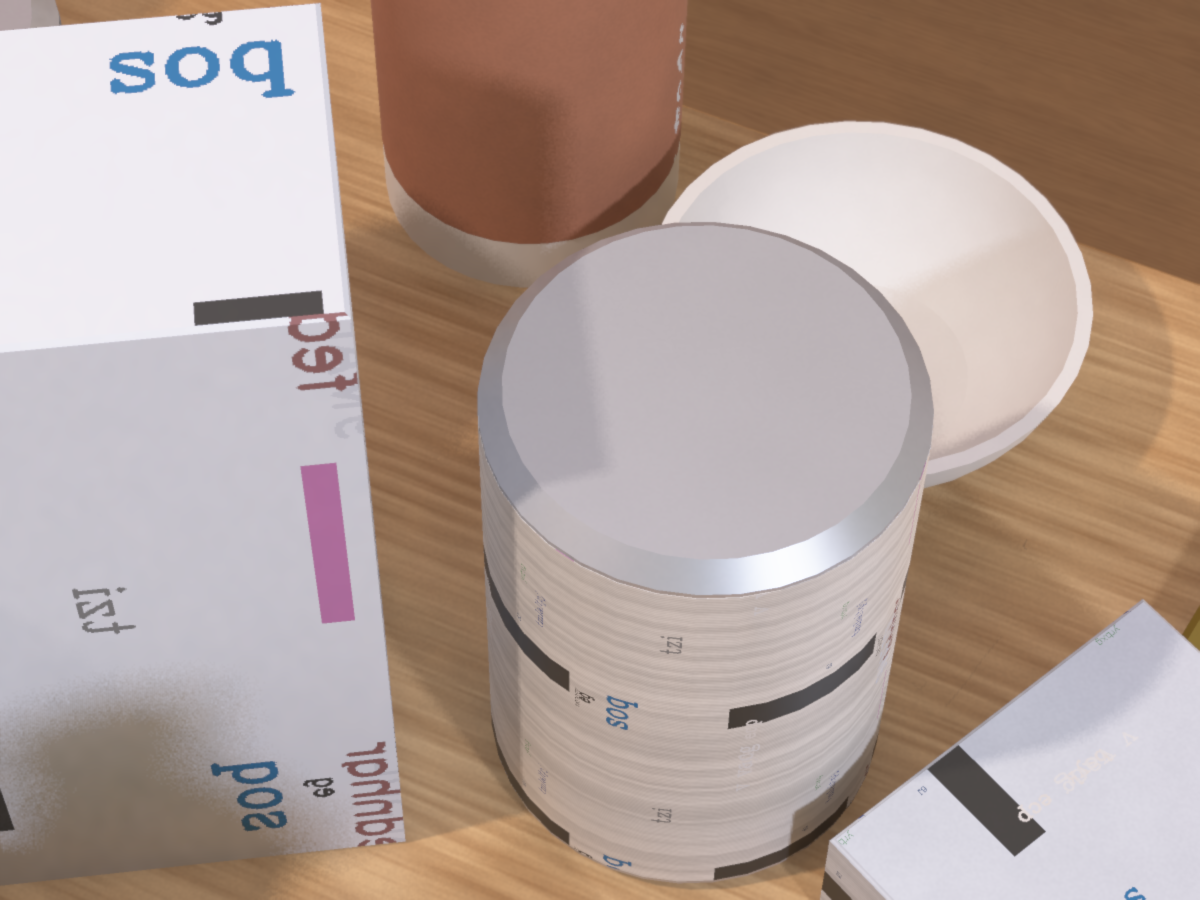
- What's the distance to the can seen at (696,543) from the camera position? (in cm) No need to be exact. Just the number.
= 45
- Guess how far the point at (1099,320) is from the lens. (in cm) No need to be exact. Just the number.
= 61
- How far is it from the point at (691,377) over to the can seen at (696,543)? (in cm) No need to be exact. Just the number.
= 3
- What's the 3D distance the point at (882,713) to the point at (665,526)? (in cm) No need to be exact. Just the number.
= 12
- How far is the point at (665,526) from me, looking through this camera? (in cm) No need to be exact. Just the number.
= 45
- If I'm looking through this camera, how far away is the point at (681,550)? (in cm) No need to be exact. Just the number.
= 45
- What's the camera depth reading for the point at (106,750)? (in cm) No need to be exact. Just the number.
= 50
